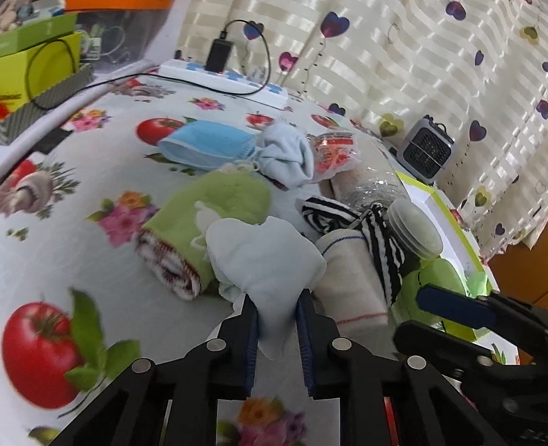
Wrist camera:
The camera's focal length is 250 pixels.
depth of the spot at (379, 90)
Report lengths in centimetres.

From the viewpoint of this photo, the spot at (379, 90) is 50.6 cm away.

Let me check the distance from the spot at (256, 42) to the spot at (345, 147). Report lengths in centimetres.

The 3D distance between the spot at (256, 42) and the spot at (345, 147) comes to 39.4 cm.

How far is the spot at (256, 42) from me, looking through this camera (centimetres)?

From the lens, the spot at (256, 42) is about 43.6 cm away.

Which of the spot at (364, 354) and the spot at (243, 199) is at the front, depth-wise?

Comparing the spot at (364, 354) and the spot at (243, 199), the smaller distance from the camera belongs to the spot at (364, 354).

